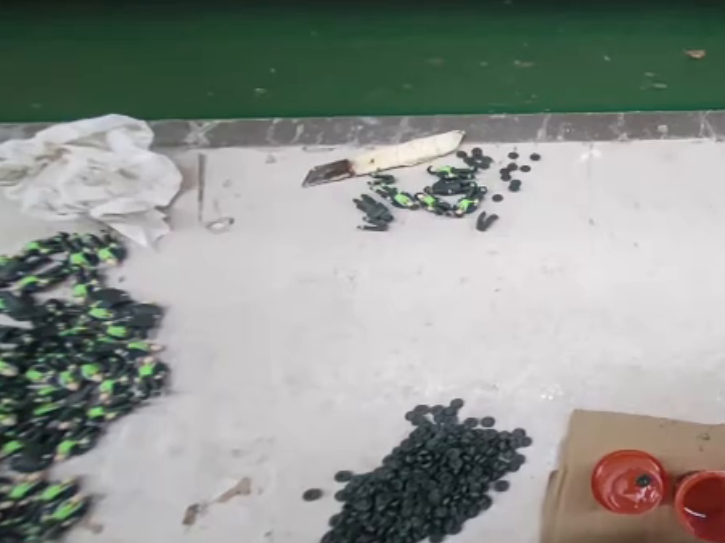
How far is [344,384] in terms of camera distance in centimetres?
30.5

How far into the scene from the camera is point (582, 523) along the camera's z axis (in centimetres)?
22.3

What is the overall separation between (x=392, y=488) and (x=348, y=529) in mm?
32

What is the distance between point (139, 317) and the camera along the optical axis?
1.194ft

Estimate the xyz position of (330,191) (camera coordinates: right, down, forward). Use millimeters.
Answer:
(-16, -66, 363)

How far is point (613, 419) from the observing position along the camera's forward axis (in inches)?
9.41

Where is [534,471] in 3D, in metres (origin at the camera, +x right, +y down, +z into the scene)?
(0.079, 0.135, 0.245)

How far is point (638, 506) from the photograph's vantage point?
0.631 feet

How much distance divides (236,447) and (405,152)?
24.0 cm

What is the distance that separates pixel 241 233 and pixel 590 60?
290 mm

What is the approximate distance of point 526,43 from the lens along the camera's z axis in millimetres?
381

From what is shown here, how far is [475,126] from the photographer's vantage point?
353 mm

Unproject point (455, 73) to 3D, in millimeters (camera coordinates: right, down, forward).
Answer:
(64, -195, 388)

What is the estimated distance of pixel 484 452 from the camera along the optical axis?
0.256 metres

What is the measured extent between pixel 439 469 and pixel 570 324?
0.117m

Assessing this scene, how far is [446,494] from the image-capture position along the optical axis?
25.4 centimetres
